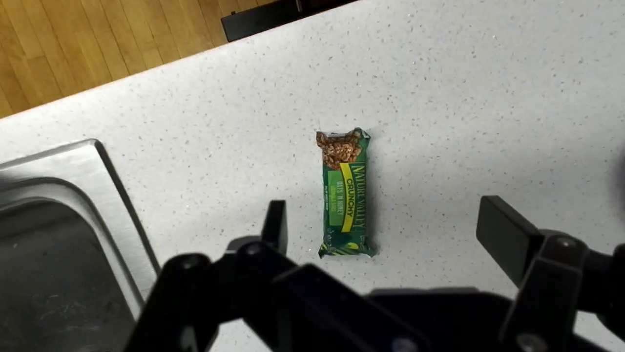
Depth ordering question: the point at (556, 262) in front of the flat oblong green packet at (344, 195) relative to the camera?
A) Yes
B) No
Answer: A) Yes
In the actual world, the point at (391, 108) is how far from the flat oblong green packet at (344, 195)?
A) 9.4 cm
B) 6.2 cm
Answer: A) 9.4 cm
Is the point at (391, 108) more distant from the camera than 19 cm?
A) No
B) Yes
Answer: B) Yes
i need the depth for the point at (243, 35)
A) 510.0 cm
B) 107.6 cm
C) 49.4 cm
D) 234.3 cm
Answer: B) 107.6 cm
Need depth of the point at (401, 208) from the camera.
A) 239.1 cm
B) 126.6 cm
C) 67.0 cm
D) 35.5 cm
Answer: D) 35.5 cm
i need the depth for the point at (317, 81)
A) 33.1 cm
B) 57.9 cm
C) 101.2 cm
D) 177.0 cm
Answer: A) 33.1 cm
